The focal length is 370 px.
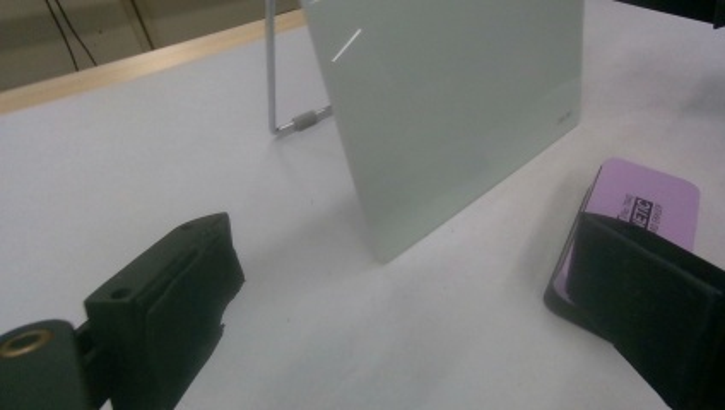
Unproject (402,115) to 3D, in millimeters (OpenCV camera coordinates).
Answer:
(20, -45, 186)

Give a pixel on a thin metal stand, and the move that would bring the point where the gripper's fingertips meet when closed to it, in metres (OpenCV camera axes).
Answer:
(305, 118), offset (-0.056, -0.078, 0.187)

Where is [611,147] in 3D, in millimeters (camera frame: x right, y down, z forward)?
(190, -44, 281)

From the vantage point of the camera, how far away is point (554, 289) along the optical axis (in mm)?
197

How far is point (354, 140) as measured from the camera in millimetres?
173

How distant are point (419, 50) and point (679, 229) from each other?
0.163m

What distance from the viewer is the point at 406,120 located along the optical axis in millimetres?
188

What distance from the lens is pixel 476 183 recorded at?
240 millimetres

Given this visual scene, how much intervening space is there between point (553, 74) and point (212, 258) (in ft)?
0.870

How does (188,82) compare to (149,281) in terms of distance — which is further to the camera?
(188,82)

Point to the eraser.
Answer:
(645, 210)

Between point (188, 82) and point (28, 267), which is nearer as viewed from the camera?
point (28, 267)

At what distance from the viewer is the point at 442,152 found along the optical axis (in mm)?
211

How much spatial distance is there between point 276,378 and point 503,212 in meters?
0.164

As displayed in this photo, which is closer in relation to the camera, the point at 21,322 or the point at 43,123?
the point at 21,322

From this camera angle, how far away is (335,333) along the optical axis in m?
0.183

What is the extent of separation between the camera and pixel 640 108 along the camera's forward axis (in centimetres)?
31.9

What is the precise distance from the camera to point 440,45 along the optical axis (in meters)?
0.188

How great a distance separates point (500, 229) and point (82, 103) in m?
0.365
